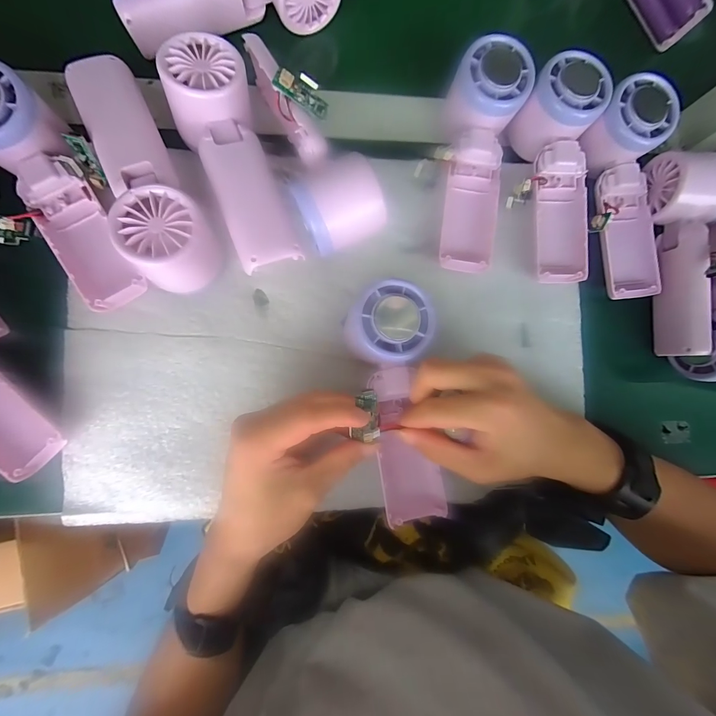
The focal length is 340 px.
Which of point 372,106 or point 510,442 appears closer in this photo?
point 510,442

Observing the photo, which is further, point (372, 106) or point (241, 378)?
point (372, 106)

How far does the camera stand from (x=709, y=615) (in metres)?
0.235

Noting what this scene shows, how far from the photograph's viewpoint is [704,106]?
0.979 ft

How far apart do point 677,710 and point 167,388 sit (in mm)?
379

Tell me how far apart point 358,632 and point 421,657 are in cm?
4.9

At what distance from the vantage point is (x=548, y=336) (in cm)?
28.7

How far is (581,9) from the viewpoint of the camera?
35.6 cm

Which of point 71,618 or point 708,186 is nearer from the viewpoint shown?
point 708,186

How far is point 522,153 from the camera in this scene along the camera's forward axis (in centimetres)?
29.3

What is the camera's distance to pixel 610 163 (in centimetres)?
28.2

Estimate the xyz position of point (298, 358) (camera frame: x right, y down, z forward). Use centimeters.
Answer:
(-4.7, 0.1, 27.0)

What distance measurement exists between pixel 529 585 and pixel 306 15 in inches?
21.72

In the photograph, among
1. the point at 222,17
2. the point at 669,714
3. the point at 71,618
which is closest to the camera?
the point at 669,714

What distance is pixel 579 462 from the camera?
228 mm

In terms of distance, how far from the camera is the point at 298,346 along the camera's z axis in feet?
0.887

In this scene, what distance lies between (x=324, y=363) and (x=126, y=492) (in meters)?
0.173

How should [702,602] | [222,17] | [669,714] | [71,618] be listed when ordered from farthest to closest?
[71,618]
[222,17]
[702,602]
[669,714]

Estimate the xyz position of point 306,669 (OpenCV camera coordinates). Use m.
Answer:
(-0.037, 0.225, 0.247)

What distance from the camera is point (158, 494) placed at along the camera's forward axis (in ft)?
0.834

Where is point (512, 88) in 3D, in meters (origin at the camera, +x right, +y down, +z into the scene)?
(0.113, -0.198, 0.251)

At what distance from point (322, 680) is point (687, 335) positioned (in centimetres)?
37.8

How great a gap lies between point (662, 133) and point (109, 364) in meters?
0.450
